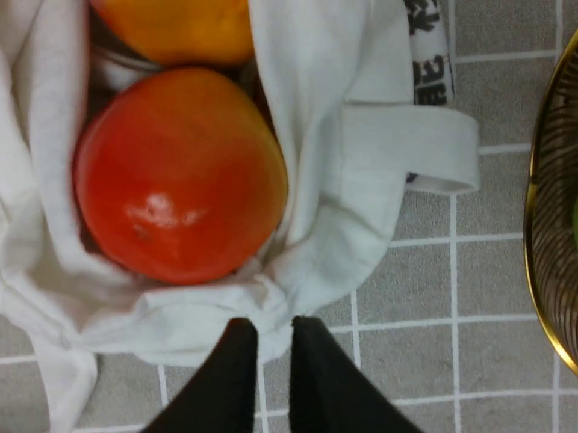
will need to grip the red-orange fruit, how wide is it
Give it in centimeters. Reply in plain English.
To grasp the red-orange fruit, the gripper must open about 6.7 cm.

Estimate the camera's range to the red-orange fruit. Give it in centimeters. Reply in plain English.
From where the picture was taken, the red-orange fruit is about 16.4 cm away.

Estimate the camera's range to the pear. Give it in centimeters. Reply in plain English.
The camera is separated from the pear by 16.0 cm.

